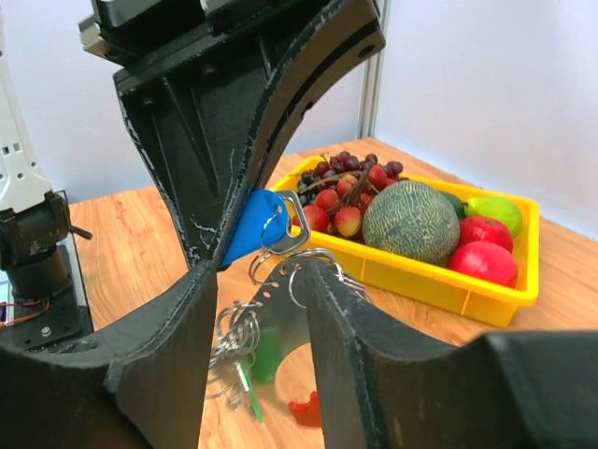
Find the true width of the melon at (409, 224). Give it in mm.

Looks like 111 mm.

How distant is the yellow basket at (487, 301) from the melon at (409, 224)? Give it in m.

Roughly 0.119 m in a straight line.

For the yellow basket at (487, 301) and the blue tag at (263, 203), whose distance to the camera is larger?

That's the yellow basket.

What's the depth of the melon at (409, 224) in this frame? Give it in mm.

Somewhere near 476 mm.

